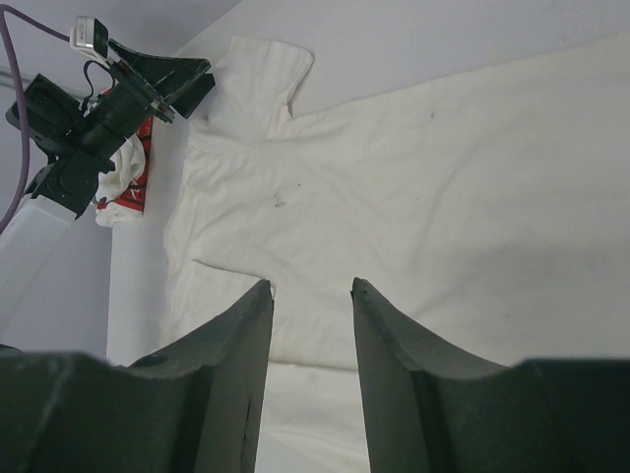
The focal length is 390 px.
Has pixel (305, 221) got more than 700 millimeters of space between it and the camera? no
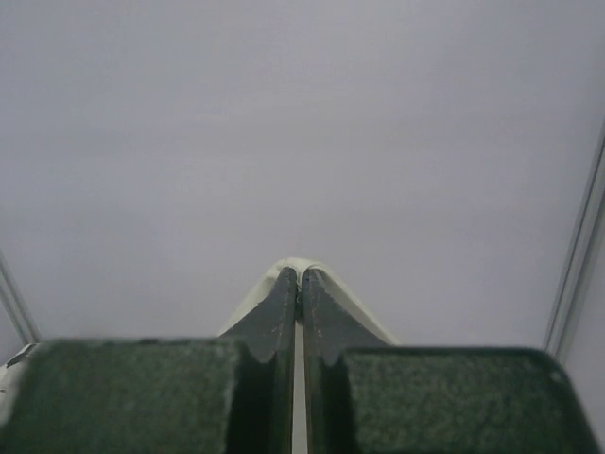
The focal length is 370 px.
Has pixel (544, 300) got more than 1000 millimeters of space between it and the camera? no
